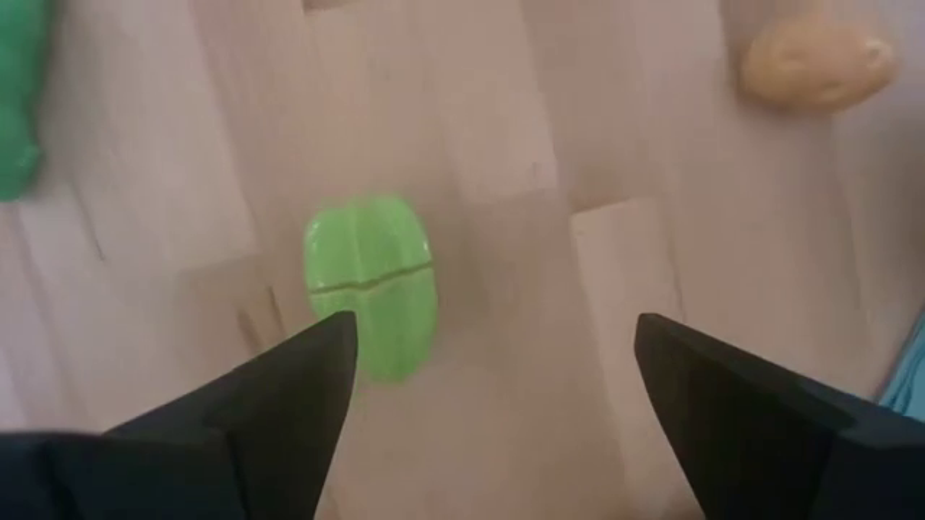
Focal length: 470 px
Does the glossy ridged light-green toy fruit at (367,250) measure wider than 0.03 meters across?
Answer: Yes.
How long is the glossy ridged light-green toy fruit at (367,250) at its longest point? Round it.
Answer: 0.07 meters or so.
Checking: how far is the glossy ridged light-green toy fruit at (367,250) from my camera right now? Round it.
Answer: Maybe 0.18 meters.
